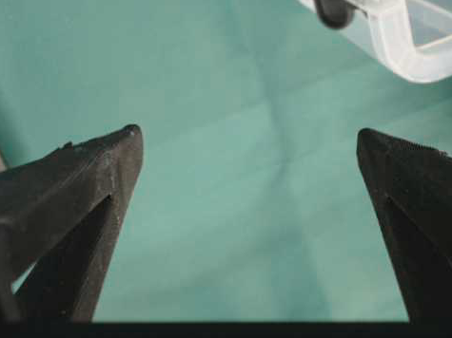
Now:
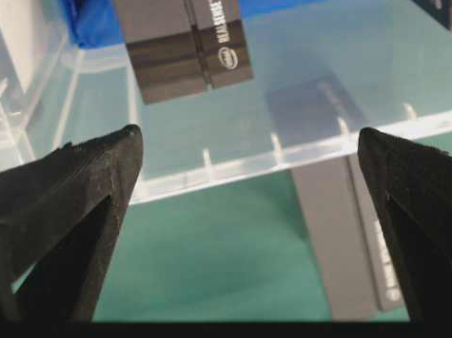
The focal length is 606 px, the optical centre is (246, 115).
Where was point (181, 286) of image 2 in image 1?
hidden
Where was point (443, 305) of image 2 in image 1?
on the gripper
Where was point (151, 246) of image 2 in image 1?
[361, 184]
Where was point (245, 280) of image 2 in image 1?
hidden
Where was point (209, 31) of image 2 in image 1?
out of view
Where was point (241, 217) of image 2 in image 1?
[439, 145]
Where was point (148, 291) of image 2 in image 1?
[357, 231]
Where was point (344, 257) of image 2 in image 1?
out of view
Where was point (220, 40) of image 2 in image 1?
out of view
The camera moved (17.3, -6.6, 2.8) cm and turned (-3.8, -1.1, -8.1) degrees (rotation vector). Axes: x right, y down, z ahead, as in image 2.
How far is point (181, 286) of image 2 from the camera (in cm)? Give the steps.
Match in image 1: hidden, so can't triangulate
Depth ≈ 50.0 cm
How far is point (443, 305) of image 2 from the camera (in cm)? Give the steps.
Match in image 1: it moves with the camera, so can't triangulate
Depth ≈ 12.3 cm
